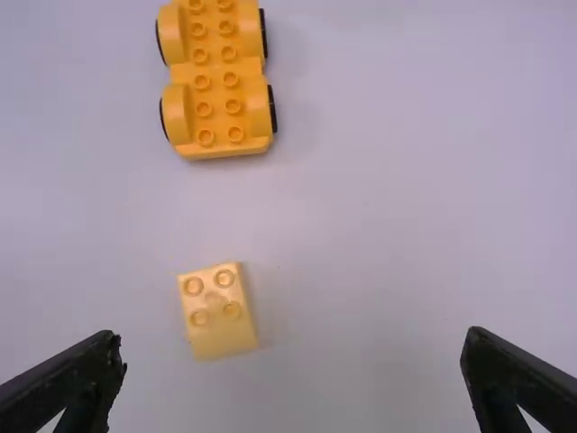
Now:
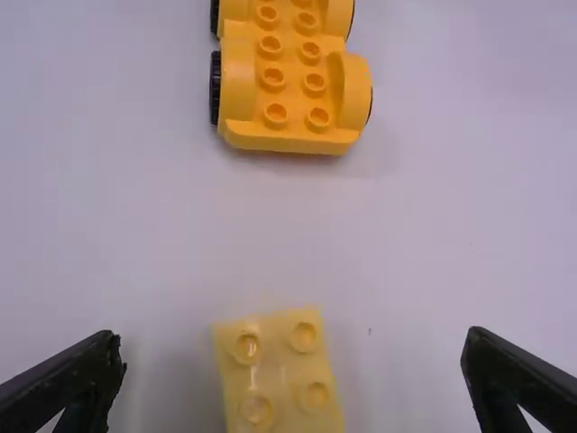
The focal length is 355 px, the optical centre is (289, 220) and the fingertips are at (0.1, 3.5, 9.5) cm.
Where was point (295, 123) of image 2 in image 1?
[220, 139]
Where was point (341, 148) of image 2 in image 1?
[257, 150]
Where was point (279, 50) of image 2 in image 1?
[206, 85]
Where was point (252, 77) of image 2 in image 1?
[183, 115]
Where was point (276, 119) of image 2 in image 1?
[204, 141]
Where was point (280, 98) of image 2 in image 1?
[210, 122]
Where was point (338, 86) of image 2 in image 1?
[246, 107]
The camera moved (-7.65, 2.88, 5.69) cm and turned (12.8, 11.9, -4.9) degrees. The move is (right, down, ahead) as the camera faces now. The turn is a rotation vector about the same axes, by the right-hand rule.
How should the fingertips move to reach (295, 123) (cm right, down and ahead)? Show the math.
Match in image 1: (220, 139)
Lens distortion: small
Corrected for the turn = (220, 139) rotated by (-12.8, -11.9, 4.9) degrees = (146, 208)
Parallax in x = 146 − 295 = -149 px
Pixels from centre = 146 − 289 = -143 px
Depth = (focal length × move right − pixels from centre × move ahead) / parallax = (355 × (-7.65) − (-143) × 5.69) / (-149) = (-2715.75 − (-813.67)) / (-149) = -1902.08 / (-149) = 12.8 cm
Right of the camera = (x − centre x) × depth / focal length = (295 − 289) × 12.8 / 355 = 0.2 cm
Down from the camera = (y − centre y) × depth / focal length = (123 − 220) × 12.8 / 355 = -3.5 cm
Offset = (right, down, depth) − fingertips = (0.2, -3.5, 12.8) − (0.1, 3.5, 9.5) = (0.1, -7.0, 3.3) cm
Is that point where the fingertips would close? no
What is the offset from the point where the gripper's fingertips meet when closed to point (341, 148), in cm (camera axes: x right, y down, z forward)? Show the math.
Match in image 1: (257, 150)
Lens distortion: small
Corrected for the turn = (257, 150) rotated by (-12.8, -11.9, 4.9) degrees = (184, 223)
Parallax in x = 184 − 341 = -157 px
Pixels from centre = 184 − 289 = -105 px
Depth = (focal length × move right − pixels from centre × move ahead) / parallax = (355 × (-7.65) − (-105) × 5.69) / (-157) = (-2715.75 − (-597.45)) / (-157) = -2118.3 / (-157) = 13.5 cm
Right of the camera = (x − centre x) × depth / focal length = (341 − 289) × 13.5 / 355 = 2.0 cm
Down from the camera = (y − centre y) × depth / focal length = (148 − 220) × 13.5 / 355 = -2.7 cm
Offset = (right, down, depth) − fingertips = (2.0, -2.7, 13.5) − (0.1, 3.5, 9.5) = (1.9, -6.2, 4.0) cm
Is that point where the fingertips would close? no
